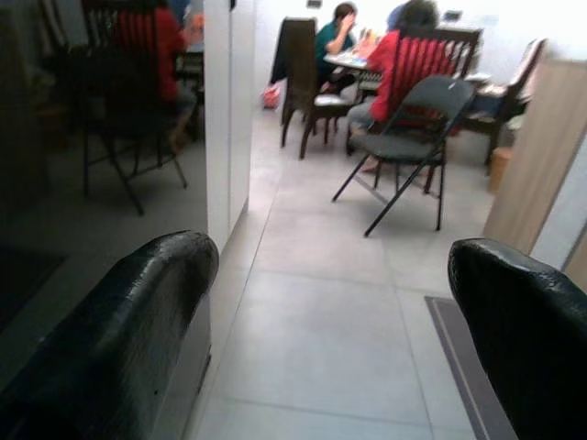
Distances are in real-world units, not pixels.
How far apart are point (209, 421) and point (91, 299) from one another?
984 millimetres

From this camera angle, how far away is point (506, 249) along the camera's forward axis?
88mm

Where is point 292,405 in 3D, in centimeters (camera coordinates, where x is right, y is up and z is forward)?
(-0.6, -48.1, 96.0)

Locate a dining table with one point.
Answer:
[353,60]

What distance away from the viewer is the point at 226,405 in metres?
0.944

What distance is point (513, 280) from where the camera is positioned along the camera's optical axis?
0.076 metres

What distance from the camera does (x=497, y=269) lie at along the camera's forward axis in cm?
8.2

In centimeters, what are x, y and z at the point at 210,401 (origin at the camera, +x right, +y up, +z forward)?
(-21.7, -46.7, 95.0)

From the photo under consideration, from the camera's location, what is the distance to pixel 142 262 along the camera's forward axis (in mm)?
74

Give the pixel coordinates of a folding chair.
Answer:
(408,128)

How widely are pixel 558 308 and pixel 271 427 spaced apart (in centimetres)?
98.0

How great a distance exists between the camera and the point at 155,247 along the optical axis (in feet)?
0.270

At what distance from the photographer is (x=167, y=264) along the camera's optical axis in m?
0.077

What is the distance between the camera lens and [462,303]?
9.8 centimetres

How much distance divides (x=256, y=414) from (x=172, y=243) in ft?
3.203
